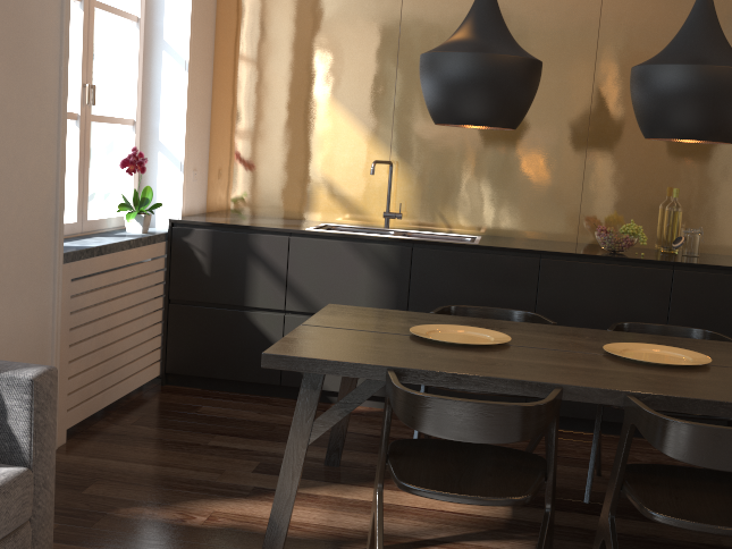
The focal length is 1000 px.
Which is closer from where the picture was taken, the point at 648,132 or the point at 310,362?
the point at 310,362

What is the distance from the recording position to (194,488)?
3766 mm

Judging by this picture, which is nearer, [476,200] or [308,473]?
[308,473]

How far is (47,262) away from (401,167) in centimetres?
235

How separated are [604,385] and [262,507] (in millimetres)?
1373

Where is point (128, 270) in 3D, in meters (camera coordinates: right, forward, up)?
(-1.12, 4.74, 0.02)

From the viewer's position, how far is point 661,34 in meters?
5.39

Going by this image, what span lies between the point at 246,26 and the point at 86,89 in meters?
1.37

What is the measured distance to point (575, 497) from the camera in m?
4.00

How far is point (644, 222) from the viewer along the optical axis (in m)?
5.51

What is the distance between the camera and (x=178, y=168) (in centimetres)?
538

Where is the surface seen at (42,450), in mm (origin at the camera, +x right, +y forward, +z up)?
(-885, 2719, -483)

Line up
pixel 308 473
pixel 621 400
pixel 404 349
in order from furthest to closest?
pixel 308 473
pixel 404 349
pixel 621 400

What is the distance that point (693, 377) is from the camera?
3.15 metres

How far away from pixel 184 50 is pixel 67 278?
68.3 inches

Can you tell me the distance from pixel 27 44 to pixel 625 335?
2.47 meters

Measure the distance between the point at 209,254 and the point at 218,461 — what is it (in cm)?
139

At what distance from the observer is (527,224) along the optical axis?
5606 mm

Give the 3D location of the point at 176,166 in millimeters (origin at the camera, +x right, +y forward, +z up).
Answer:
(-1018, 5382, 581)

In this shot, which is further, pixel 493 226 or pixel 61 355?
pixel 493 226

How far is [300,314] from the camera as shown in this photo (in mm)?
5153

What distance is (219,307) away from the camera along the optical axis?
5215mm

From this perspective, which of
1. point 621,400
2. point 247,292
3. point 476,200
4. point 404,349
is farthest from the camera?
point 476,200
